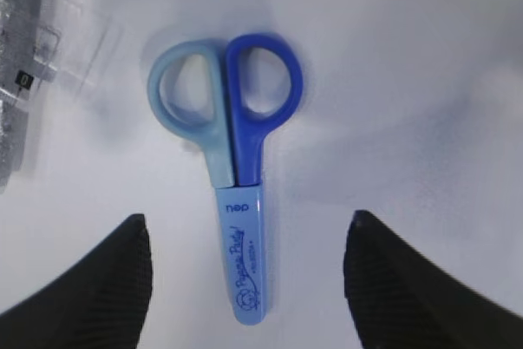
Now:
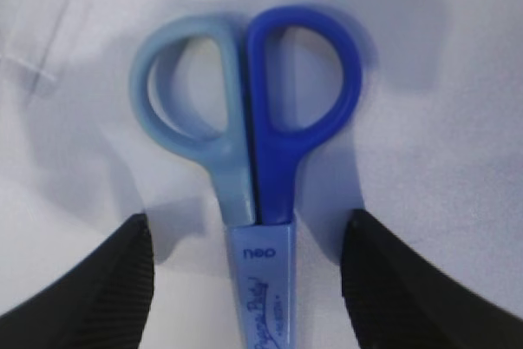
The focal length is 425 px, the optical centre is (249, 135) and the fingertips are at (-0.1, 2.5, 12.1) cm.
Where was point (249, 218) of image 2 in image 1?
[229, 182]
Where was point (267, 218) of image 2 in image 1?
[242, 181]
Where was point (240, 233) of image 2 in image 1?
[223, 193]
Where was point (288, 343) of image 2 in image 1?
[261, 279]
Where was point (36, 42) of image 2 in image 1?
[83, 59]
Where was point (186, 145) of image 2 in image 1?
[186, 129]
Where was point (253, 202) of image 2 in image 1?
[232, 170]
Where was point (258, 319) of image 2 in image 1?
[238, 260]
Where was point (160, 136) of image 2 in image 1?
[167, 123]
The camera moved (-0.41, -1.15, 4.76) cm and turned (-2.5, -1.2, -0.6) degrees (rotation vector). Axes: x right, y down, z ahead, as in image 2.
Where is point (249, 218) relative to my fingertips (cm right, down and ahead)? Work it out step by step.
Match in image 1: (229, 182)
Lens distortion: small
With the camera's turn undone = (229, 182) rotated by (2.5, 1.2, 0.6) degrees = (238, 163)
Shift in y = 163 − 218 = -55 px
Pixels from centre = 163 − 135 = 28 px
Depth = (focal length × move down − pixels from centre × move ahead) / shift = (425 × (-1.15) − 28 × 4.76) / (-55) = (-488.75 − 133.28) / (-55) = -622.03 / (-55) = 11.3 cm
Right of the camera = (x − centre x) × depth / focal length = (249 − 249) × 11.3 / 425 = 0.0 cm
Down from the camera = (y − centre y) × depth / focal length = (218 − 135) × 11.3 / 425 = 2.2 cm
Offset = (right, down, depth) − fingertips = (0.0, 2.2, 11.3) − (-0.1, 2.5, 12.1) = (0.1, -0.3, -0.8) cm
Between the fingers? yes
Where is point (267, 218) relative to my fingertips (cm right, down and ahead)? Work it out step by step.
Match in image 1: (242, 181)
Lens distortion: small
With the camera's turn undone = (242, 181) rotated by (2.5, 1.2, 0.6) degrees = (251, 162)
Shift in y = 162 − 218 = -56 px
Pixels from centre = 162 − 135 = 27 px
Depth = (focal length × move down − pixels from centre × move ahead) / shift = (425 × (-1.15) − 27 × 4.76) / (-56) = (-488.75 − 128.52) / (-56) = -617.27 / (-56) = 11.0 cm
Right of the camera = (x − centre x) × depth / focal length = (267 − 249) × 11.0 / 425 = 0.5 cm
Down from the camera = (y − centre y) × depth / focal length = (218 − 135) × 11.0 / 425 = 2.1 cm
Offset = (right, down, depth) − fingertips = (0.5, 2.1, 11.0) − (-0.1, 2.5, 12.1) = (0.6, -0.4, -1.1) cm
Between the fingers? yes
